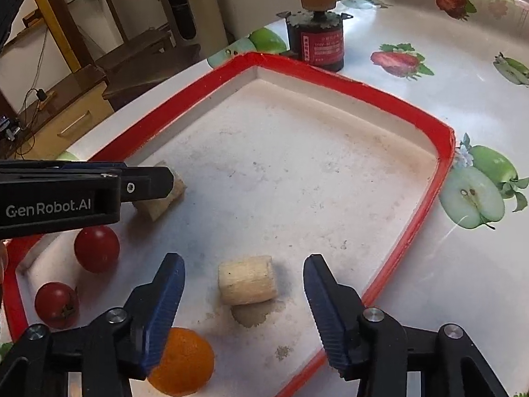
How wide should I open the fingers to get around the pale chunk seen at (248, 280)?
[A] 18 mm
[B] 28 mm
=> B
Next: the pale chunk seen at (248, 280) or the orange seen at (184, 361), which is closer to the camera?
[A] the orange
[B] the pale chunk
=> A
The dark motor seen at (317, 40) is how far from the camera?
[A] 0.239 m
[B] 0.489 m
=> A
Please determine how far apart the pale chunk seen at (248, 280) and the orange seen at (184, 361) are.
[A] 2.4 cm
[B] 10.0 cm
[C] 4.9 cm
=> C
